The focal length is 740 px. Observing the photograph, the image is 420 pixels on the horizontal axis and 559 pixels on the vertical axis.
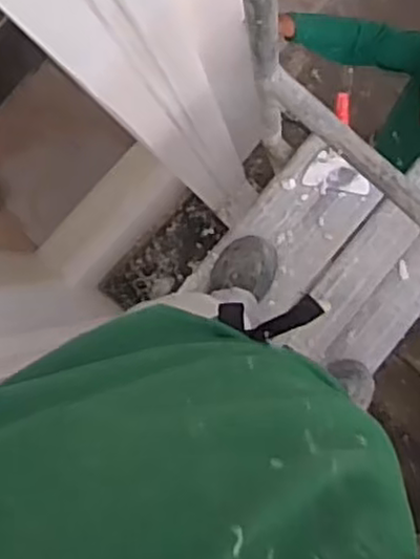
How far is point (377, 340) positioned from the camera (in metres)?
1.560

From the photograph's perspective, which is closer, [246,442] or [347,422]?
[246,442]

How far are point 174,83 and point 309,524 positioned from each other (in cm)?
138.2

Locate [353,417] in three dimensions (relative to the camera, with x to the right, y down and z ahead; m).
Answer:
(0.097, 0.092, 0.507)

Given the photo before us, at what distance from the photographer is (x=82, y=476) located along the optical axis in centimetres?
27.7

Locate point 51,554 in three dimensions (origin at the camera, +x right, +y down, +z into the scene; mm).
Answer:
(-49, 85, 244)

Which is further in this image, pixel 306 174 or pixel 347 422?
pixel 306 174

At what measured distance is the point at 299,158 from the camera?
1582 mm

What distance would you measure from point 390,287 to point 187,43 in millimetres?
668

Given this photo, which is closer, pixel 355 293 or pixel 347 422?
pixel 347 422

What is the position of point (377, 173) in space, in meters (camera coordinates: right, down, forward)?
(0.253, -0.160, 1.101)

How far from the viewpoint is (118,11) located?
107.7 cm

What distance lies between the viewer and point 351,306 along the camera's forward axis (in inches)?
62.63

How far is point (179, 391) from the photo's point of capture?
398 millimetres

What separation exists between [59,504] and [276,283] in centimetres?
136.0

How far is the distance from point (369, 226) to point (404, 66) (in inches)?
23.35

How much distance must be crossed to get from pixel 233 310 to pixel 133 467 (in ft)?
1.305

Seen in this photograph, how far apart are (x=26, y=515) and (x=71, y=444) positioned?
47mm

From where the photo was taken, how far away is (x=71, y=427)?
1.028ft

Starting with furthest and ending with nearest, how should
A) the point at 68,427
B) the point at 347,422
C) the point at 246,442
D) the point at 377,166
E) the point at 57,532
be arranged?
1. the point at 377,166
2. the point at 347,422
3. the point at 246,442
4. the point at 68,427
5. the point at 57,532

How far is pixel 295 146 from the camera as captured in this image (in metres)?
1.668

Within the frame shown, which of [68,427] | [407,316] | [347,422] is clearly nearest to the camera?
[68,427]

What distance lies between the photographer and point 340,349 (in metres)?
1.578
